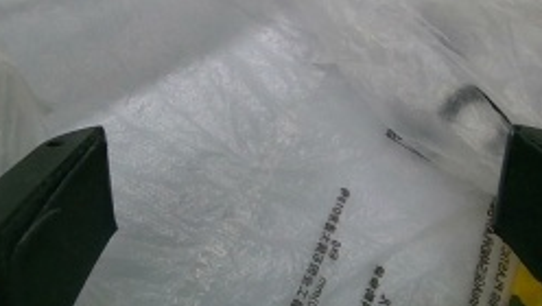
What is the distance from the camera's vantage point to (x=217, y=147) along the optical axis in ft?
0.512

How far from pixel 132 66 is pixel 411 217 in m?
0.108

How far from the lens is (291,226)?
15.2 cm

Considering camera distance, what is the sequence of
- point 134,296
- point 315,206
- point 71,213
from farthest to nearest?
point 315,206
point 134,296
point 71,213

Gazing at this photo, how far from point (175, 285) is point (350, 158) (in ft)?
0.233

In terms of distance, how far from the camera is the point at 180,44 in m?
0.166

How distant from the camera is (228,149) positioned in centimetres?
15.7

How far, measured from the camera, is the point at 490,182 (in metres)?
0.175

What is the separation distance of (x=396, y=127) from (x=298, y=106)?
3.8 cm

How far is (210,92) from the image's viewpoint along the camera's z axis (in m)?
0.162

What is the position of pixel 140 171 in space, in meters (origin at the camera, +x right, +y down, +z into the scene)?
(-0.040, 0.006, 0.147)

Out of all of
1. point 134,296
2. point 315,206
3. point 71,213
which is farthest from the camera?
point 315,206

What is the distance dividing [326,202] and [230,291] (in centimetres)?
4.2

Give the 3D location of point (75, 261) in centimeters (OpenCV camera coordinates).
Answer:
(-3.2, 1.8, 7.7)

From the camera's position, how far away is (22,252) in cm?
6.2

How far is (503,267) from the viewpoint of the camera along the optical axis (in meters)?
0.165

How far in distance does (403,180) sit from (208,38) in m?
0.086

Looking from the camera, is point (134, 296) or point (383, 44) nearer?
point (134, 296)

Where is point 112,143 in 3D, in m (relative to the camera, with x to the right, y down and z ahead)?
(-0.050, -0.003, 0.148)

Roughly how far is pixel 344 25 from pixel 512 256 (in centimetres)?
10.2

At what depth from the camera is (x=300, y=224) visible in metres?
0.153

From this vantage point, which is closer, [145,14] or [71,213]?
[71,213]

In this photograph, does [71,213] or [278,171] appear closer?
[71,213]
